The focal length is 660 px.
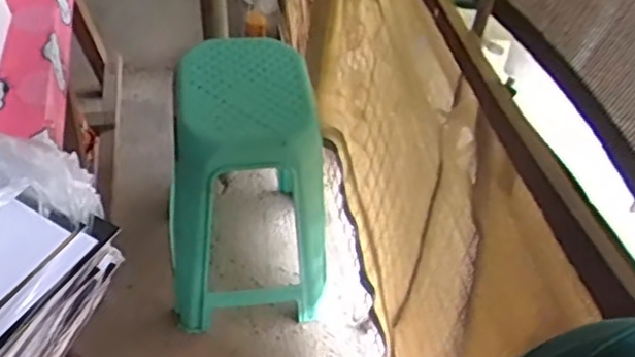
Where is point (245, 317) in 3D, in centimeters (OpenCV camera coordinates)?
(-19.2, 37.2, 176.7)

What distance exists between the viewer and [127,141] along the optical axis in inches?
82.12

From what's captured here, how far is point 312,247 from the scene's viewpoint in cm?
158.0

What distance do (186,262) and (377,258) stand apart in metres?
0.46

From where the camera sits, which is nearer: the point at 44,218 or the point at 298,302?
the point at 44,218

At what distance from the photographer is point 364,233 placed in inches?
68.00

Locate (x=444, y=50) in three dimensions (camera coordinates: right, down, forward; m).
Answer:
(0.195, -0.196, 1.007)

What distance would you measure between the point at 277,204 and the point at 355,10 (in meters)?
0.67

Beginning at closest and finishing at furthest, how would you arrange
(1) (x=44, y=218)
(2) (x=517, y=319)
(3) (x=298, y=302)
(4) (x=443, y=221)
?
(1) (x=44, y=218) < (2) (x=517, y=319) < (4) (x=443, y=221) < (3) (x=298, y=302)

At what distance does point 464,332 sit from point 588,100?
48.5cm

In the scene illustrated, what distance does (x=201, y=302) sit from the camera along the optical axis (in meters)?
1.61

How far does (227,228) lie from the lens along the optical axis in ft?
6.28

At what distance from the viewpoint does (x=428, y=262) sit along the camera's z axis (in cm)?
124.0

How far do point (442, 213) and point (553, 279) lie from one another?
37.2 centimetres

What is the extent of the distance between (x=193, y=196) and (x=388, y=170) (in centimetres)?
44.4

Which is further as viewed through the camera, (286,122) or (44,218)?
(286,122)

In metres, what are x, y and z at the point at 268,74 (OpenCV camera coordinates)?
(-0.104, -0.221, 1.407)

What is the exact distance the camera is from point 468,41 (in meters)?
0.91

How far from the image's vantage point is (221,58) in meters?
1.42

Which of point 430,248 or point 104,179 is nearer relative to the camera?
point 430,248

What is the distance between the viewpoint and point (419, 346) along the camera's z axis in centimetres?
129.9

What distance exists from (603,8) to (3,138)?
67.6cm

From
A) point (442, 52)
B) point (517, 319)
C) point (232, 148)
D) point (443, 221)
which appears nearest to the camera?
point (517, 319)
